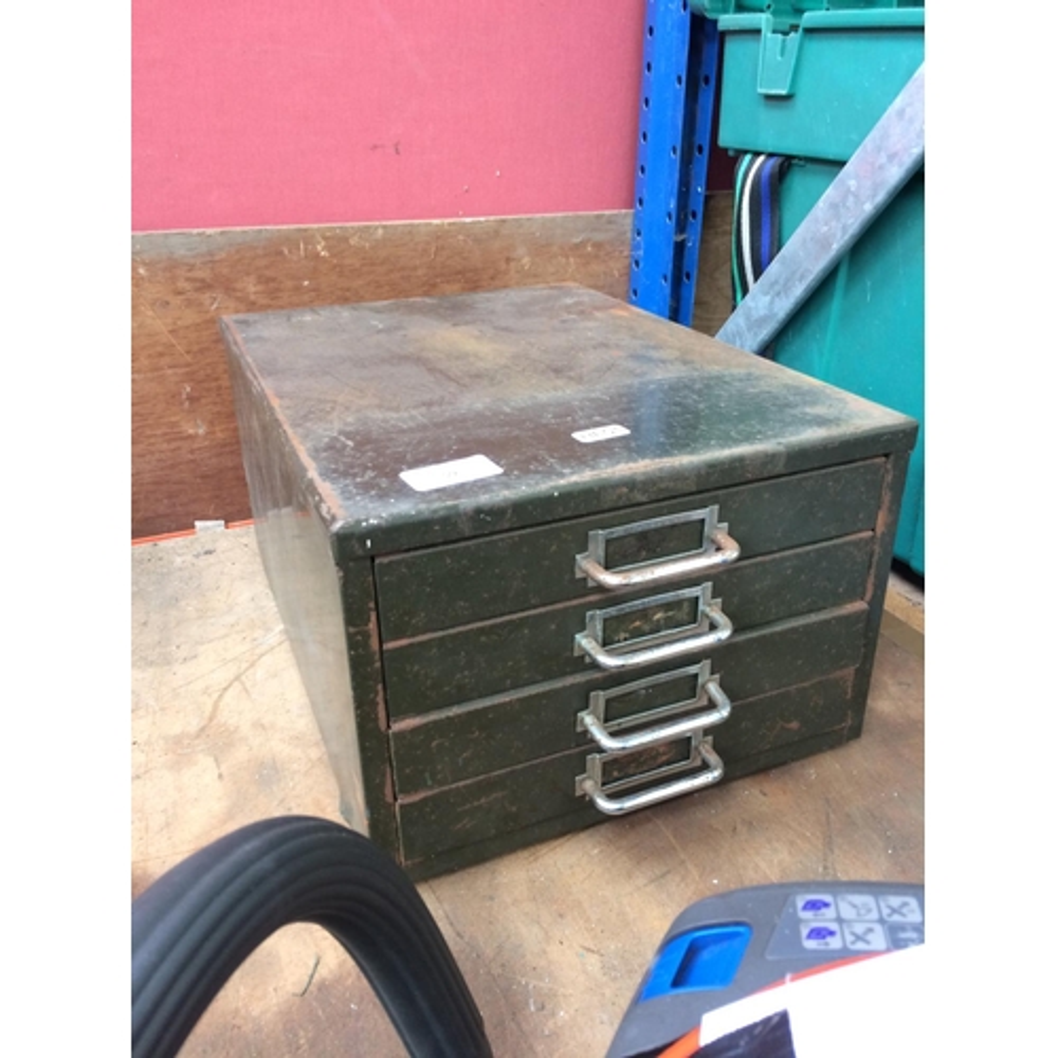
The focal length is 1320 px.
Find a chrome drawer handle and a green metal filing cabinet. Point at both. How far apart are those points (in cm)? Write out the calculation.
Chrome drawer handle: at (667, 566), depth ≈ 69.9 cm
Green metal filing cabinet: at (559, 559), depth ≈ 68.5 cm
Gap across the image ≈ 5.8 cm
Depth gap = 69.9 - 68.5 = 1.4 cm
Total distance = √(gap across the image² + depth gap²) = √(5.8² + 1.4²) = 6.0 cm
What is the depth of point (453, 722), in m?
0.70
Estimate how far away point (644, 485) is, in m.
0.68
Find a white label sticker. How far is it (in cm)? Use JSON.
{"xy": [449, 472], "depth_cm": 68.3}
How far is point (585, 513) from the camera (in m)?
0.68
